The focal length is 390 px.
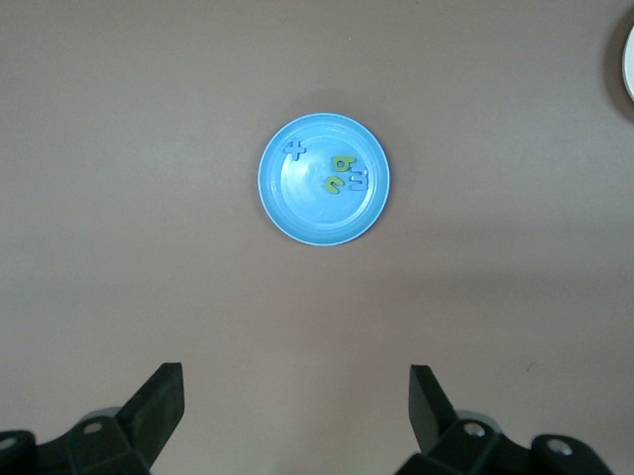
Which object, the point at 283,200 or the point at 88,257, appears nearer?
the point at 283,200

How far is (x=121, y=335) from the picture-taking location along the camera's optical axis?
2.165ft

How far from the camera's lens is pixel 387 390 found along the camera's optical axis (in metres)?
0.652

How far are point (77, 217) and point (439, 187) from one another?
59.0 centimetres

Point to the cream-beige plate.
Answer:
(630, 62)

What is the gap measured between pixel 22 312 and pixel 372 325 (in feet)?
1.988

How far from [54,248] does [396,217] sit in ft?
1.875

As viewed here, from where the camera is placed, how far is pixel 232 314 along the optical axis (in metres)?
0.644

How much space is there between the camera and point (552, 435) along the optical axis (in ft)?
0.328

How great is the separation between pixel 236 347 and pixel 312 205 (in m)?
0.276

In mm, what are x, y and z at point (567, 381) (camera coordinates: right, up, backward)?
(412, -233, -635)

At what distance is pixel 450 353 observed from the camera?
63.7 centimetres

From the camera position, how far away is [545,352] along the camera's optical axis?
0.630 m

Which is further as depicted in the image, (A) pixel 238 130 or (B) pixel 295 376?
(B) pixel 295 376

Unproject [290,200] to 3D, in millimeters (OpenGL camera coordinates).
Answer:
(-46, 65, -605)

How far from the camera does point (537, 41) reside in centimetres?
55.9

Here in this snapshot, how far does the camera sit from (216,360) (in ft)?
2.160

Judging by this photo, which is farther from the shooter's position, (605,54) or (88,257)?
(88,257)
